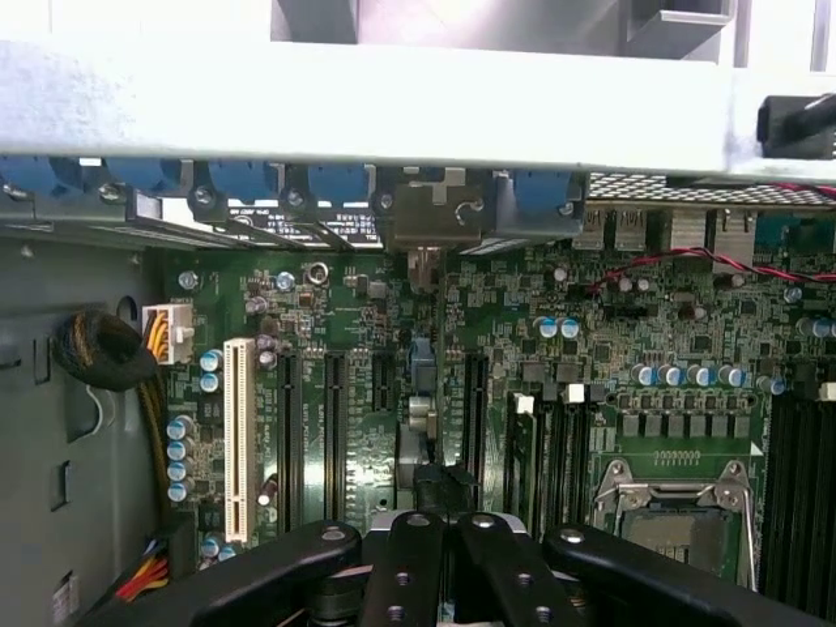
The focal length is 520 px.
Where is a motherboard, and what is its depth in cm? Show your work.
Pixel: (598, 399)
Opposite edges: (170, 394), (769, 419)
Apparent size = √((769 - 170)² + (419 - 394)²) = 600 px
Actual size ≈ 27.2 cm
Depth = focal length × actual size / apparent size = 520 × 27.2 / 600 = 23.6 cm
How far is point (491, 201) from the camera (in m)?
0.114
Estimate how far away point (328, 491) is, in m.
0.230
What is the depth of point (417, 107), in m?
0.074
